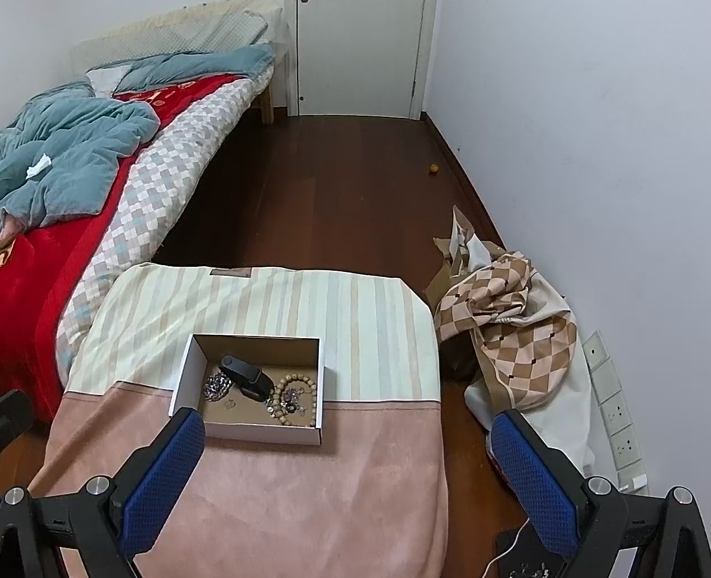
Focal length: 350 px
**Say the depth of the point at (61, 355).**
about 43.0 cm

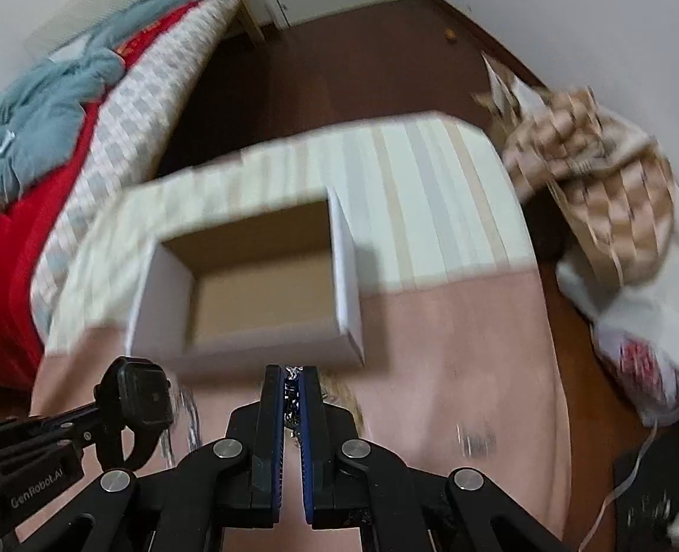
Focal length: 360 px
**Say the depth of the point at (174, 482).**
about 5.9 cm

